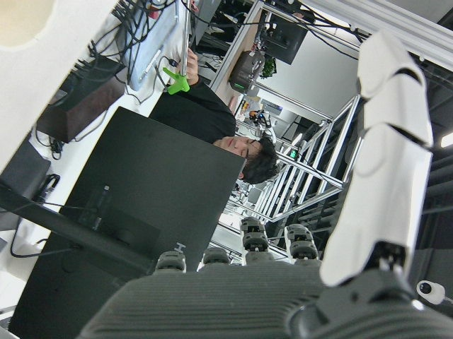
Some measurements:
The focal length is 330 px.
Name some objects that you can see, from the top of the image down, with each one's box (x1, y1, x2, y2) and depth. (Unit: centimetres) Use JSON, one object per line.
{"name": "green clamp", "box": [163, 67, 190, 95], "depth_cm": 113.5}
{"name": "black computer monitor", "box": [9, 108, 245, 339], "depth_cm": 67.6}
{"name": "black cable", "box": [50, 137, 63, 160], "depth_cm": 72.4}

